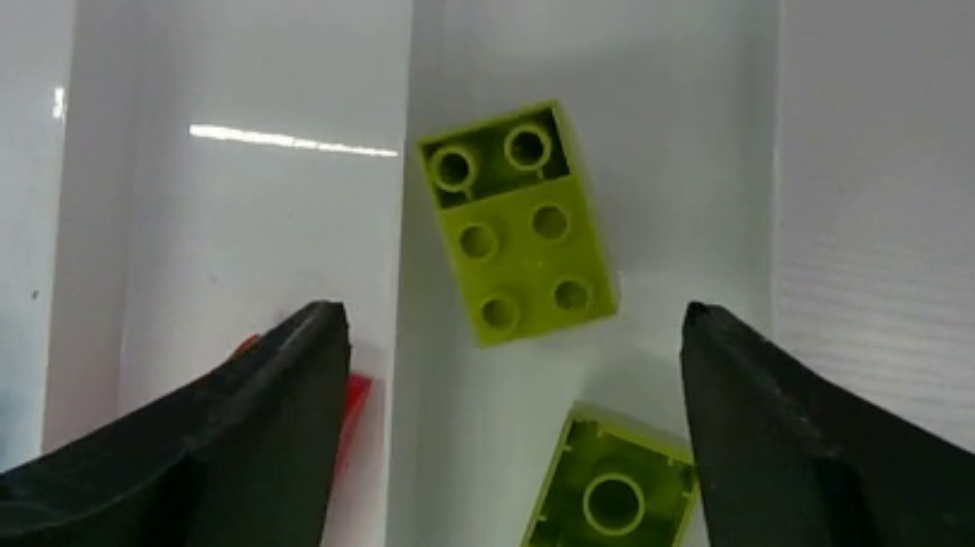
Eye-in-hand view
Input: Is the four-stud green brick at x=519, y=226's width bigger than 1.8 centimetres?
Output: Yes.
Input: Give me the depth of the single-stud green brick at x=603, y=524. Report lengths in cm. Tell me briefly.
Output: Its depth is about 20.4 centimetres.
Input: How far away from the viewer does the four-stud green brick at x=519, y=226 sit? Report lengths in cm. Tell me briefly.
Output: I'd estimate 20.8 centimetres.
